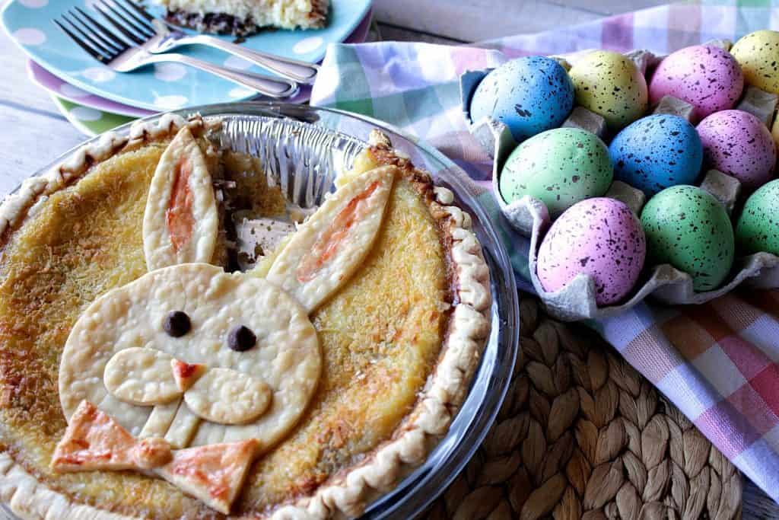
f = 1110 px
Input: Which is at less depth: the bunny face pastry cutout or the silver fork at (x=141, y=56)?
Output: The bunny face pastry cutout
Input: The pastry bow tie or the speckled egg at (x=558, y=169), farther from camera?
Output: The speckled egg
Input: The pastry bow tie at (x=154, y=457) from the silver fork at (x=141, y=56), distance? (Unit: inches)
Output: ~12.4 inches
Input: What would you say the width of the speckled egg at (x=558, y=169) is? (Unit: inches)
Output: ~1.6 inches
Input: Could you tell me the width of the bunny ear pastry at (x=181, y=207)? (Unit: inches)
Output: ~1.3 inches
Input: What depth would a depth sensor at the camera report for the bunny ear pastry at (x=181, y=207)? (Unit: inches)
Output: ~20.9 inches
